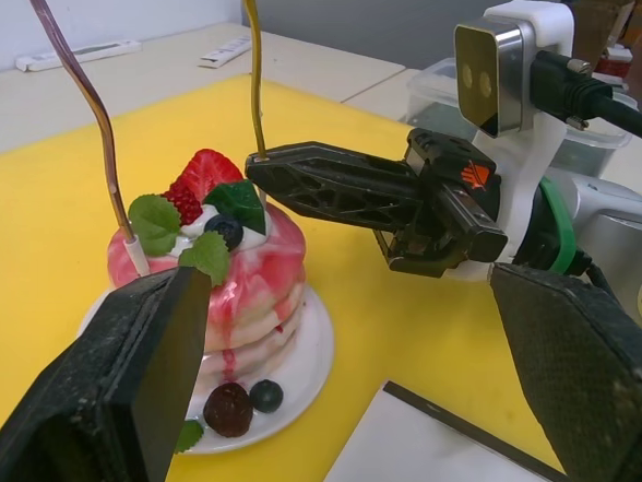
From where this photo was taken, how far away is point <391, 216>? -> about 19.8 cm
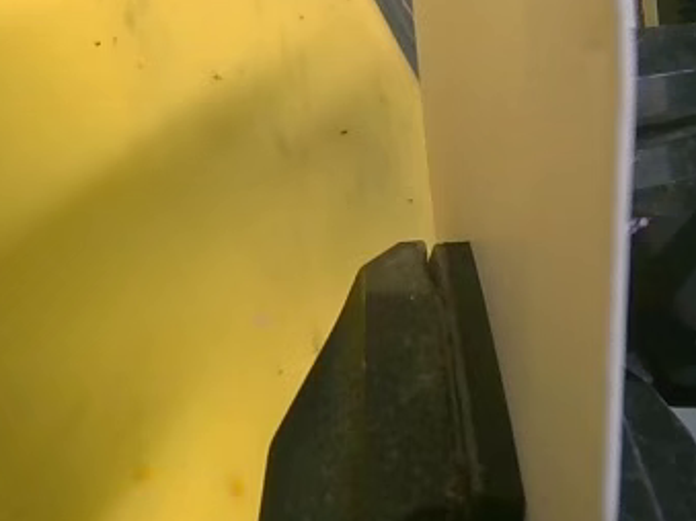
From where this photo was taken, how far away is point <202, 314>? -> about 19.2 cm
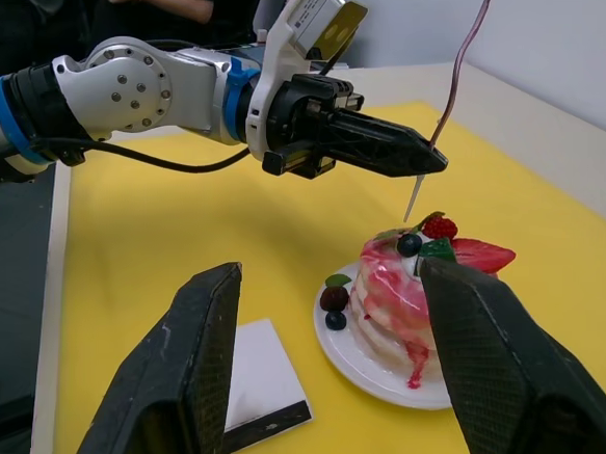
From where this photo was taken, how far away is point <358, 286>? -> about 25.4 cm
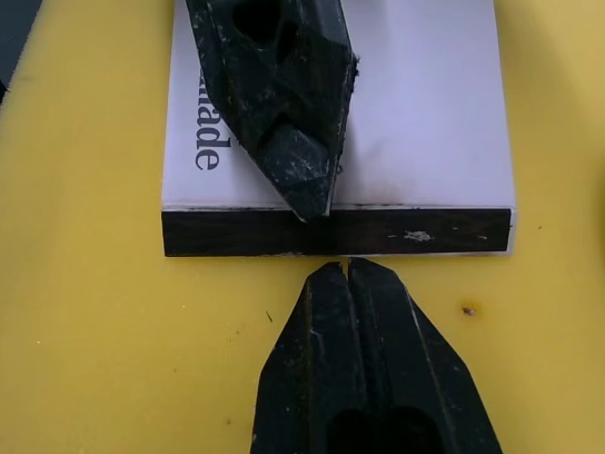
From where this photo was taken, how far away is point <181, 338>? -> about 9.9 cm
